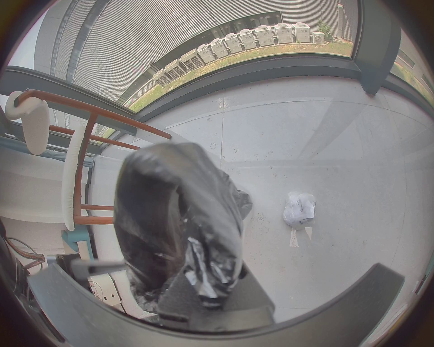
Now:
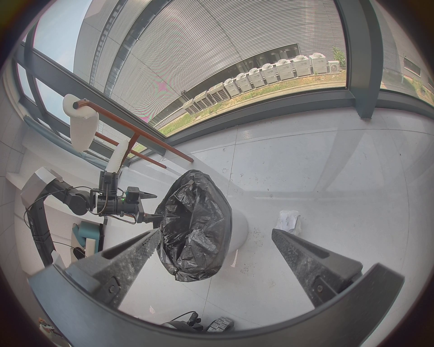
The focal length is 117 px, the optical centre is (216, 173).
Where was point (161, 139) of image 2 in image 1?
[131, 116]
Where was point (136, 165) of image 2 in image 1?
[108, 151]
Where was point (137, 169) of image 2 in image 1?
[111, 156]
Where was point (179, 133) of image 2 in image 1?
[150, 106]
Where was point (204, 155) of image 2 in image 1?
[184, 128]
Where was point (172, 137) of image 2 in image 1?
[143, 112]
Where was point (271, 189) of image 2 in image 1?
[275, 166]
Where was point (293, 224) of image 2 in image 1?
[311, 212]
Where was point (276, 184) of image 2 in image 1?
[280, 160]
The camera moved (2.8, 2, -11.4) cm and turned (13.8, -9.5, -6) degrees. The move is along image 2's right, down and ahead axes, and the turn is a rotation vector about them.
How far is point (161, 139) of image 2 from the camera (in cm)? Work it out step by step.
Same point in image 1: (131, 116)
Lens distortion: too large to triangulate
Estimated depth: about 105.9 cm
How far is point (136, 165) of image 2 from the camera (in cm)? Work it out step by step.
Same point in image 1: (108, 151)
Lens distortion: too large to triangulate
Estimated depth: about 157.7 cm
